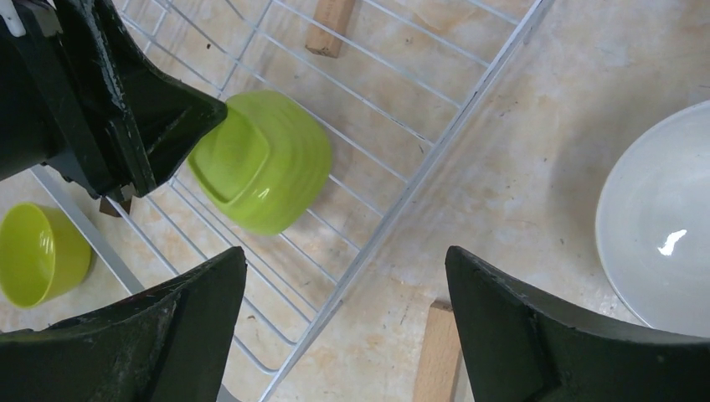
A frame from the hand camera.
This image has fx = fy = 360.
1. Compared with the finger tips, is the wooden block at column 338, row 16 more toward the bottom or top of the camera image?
The wooden block at column 338, row 16 is nearer the top of the camera image than the finger tips.
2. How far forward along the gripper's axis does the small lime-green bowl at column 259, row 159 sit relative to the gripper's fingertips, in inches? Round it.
4 inches from the fingertips.
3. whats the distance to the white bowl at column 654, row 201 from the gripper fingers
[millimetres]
I estimate 194 millimetres.
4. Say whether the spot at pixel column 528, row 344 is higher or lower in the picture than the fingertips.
In the picture, the spot at pixel column 528, row 344 appears lower than the fingertips.
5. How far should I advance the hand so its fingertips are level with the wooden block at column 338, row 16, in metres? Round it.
0.21 metres from the fingertips.
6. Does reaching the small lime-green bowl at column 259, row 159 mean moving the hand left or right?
I'd say left.
